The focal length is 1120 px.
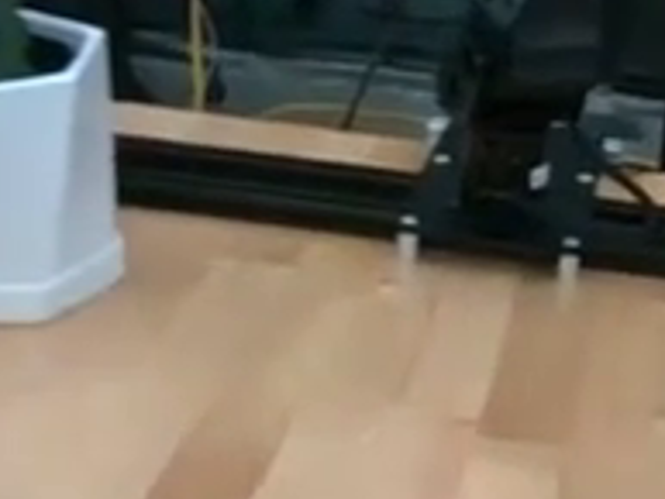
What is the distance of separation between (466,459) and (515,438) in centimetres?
3.2

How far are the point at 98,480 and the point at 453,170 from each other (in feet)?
1.185

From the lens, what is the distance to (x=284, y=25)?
3941mm

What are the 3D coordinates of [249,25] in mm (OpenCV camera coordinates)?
(-243, -723, 3936)

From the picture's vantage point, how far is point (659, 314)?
0.696 meters

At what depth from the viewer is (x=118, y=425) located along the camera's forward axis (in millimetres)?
594

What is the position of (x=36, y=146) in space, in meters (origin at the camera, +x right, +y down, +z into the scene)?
(-0.151, -0.051, 0.643)

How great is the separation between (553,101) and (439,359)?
181 millimetres

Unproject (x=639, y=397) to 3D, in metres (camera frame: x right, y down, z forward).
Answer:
(0.173, 0.083, 0.611)

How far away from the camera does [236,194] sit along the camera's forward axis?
82.3 cm

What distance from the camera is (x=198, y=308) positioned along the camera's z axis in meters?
0.699

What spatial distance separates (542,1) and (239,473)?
0.322 meters

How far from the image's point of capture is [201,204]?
2.699 feet

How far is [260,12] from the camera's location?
404.5 centimetres

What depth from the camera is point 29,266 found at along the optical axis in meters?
0.671

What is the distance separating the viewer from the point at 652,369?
0.637m
